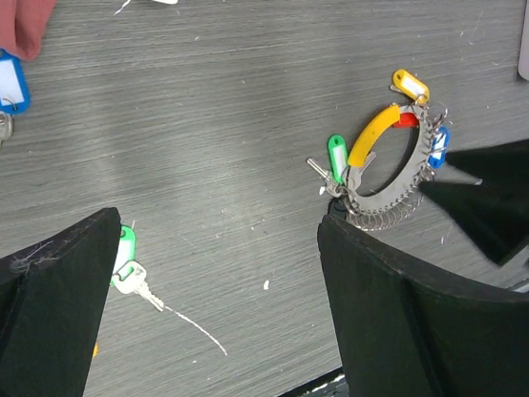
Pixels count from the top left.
Q1. If the photo were rotated 90 degrees clockwise, would the blue-tagged key at pixel (1, 66) appear above or below the green tag at pixel (336, 147)?
A1. above

Q2. Does the right half of the photo contain more or less of the blue-tagged key at pixel (1, 66) than the left half?
A2. less

Q3. If a robot cleared objects in order of distance from the camera, nearest first, would the blue-tagged key at pixel (1, 66) be cleared before the yellow-tagged key at pixel (405, 80)?
A3. yes

Q4. Which way, left or right, should the yellow-tagged key at pixel (405, 80) be pushed, as seen from the camera, to bring it to the middle of the picture?
A4. left

